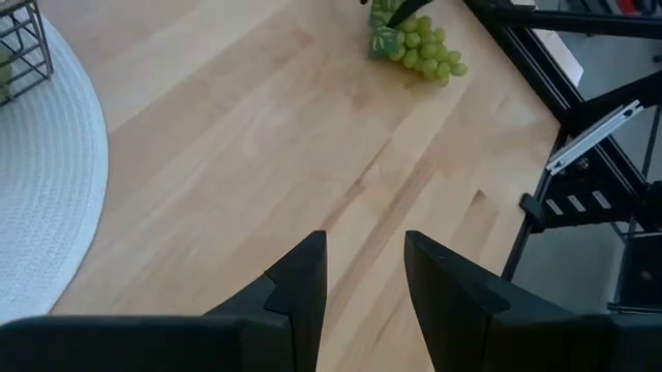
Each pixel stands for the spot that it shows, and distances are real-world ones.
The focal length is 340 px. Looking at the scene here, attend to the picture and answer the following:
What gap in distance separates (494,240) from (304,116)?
0.977 feet

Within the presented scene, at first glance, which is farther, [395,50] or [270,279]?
[395,50]

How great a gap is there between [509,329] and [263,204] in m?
0.276

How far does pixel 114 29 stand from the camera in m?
0.286

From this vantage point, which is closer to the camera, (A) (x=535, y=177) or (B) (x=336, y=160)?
(B) (x=336, y=160)

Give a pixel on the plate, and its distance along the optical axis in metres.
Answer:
(52, 207), 0.238 metres

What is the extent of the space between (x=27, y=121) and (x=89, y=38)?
85 mm

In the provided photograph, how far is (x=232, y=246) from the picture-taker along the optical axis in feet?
0.955

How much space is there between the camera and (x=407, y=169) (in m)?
0.399

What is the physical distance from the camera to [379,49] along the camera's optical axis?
1.311ft

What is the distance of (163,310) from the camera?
0.846ft

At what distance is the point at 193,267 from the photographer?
274mm

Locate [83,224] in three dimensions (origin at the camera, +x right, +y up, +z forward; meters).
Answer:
(-0.184, -0.026, 0.244)

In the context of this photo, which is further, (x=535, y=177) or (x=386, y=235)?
(x=535, y=177)

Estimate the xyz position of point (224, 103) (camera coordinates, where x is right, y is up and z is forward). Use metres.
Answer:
(-0.103, 0.081, 0.316)

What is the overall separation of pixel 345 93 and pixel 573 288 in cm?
210.3

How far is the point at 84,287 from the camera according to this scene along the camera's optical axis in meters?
0.238

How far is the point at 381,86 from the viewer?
409 mm
